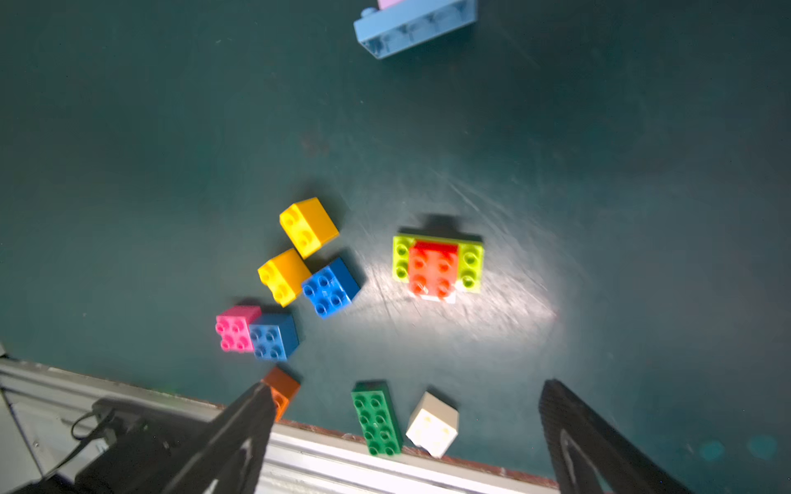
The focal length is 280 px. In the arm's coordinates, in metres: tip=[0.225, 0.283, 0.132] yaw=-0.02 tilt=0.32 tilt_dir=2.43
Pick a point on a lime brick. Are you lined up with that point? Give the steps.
Lime brick: pixel (471, 267)
Spot straight below the gripper: (437, 286)
Offset right in the image: about 0.022 m
Offset up in the image: about 0.007 m
Image right, in the arm's axes = (cos(yaw), sin(yaw)) = (cos(-0.02), sin(-0.02)) = (1.000, -0.020)
Image up, in the arm's axes = (-sin(yaw), cos(yaw)) = (0.020, 1.000)
Move = offset right * image right + offset up * image up = 0.022 * (1.000, -0.020) + 0.007 * (0.020, 1.000) = (0.022, 0.007) m
New position = tip + move = (0.225, 0.283) + (0.022, 0.007) = (0.247, 0.290) m
Distance to move = sqrt(0.022^2 + 0.007^2) = 0.023 m
Lined up (within 0.02 m)? 0.023 >= 0.02, so no
